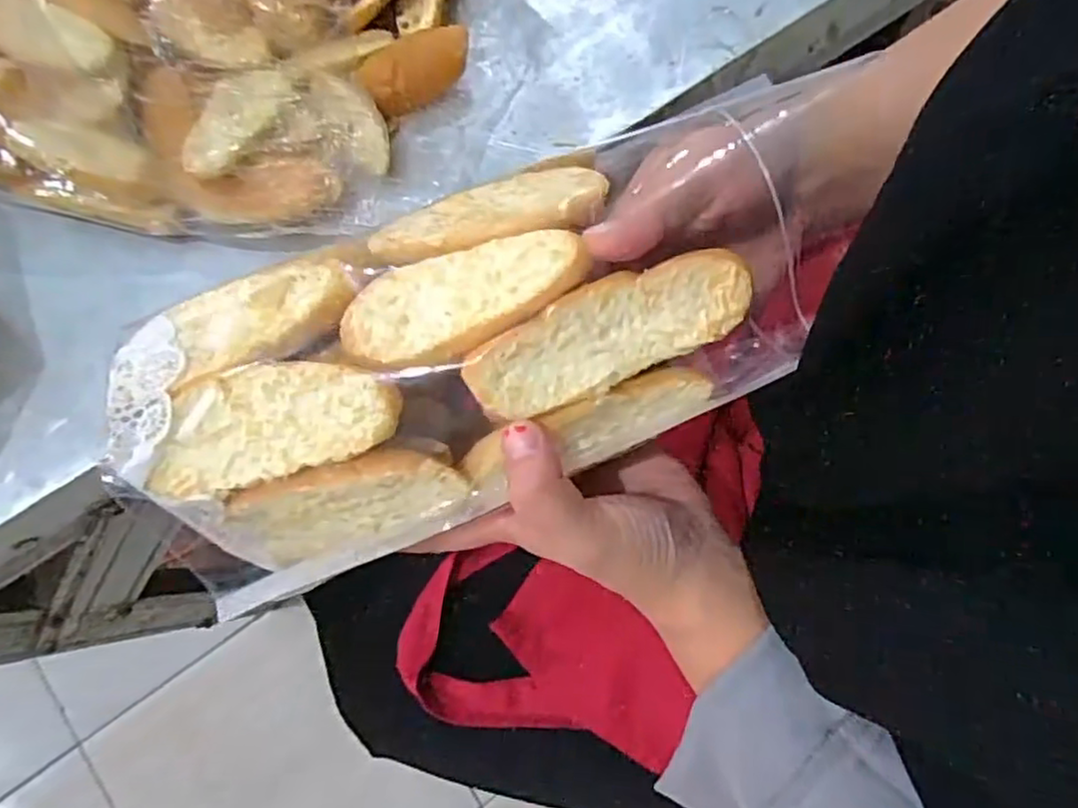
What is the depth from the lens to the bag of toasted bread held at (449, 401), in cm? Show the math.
Edges: (117, 352), (871, 55)
Actual size parallel to the image plane: about 28.7 cm
Apparent size = sqrt((871 - 117)^2 + (352 - 55)^2) = 810 px
Focal length: about 670 px
Distance from the camera = focal length * actual size / apparent size = 670 * 28.7 / 810 = 23.7 cm
